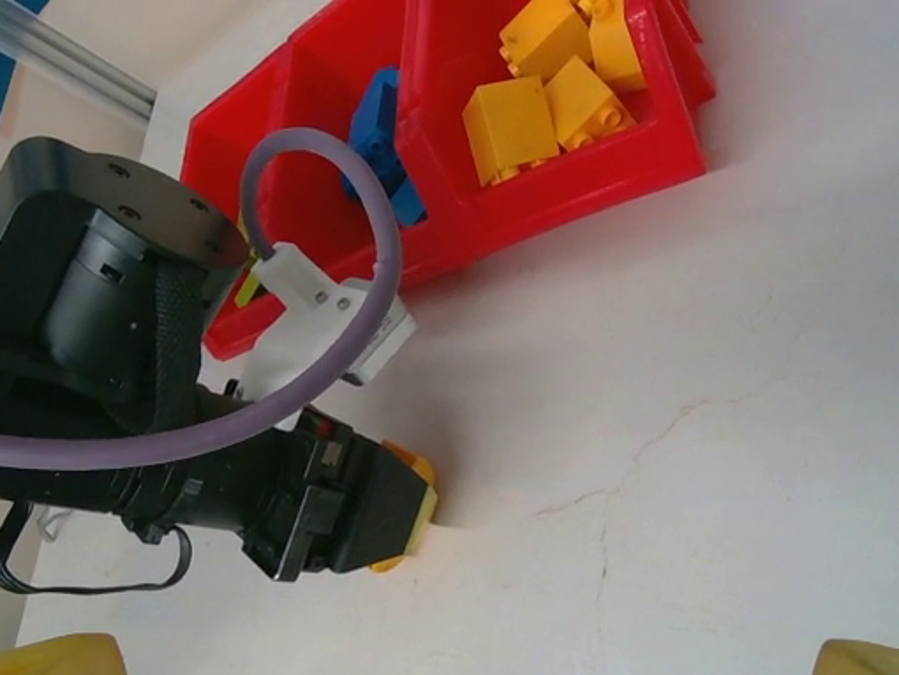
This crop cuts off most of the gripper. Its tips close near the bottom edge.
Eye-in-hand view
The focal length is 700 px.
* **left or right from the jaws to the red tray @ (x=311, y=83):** left
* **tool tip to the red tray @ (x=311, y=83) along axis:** 41.7 cm
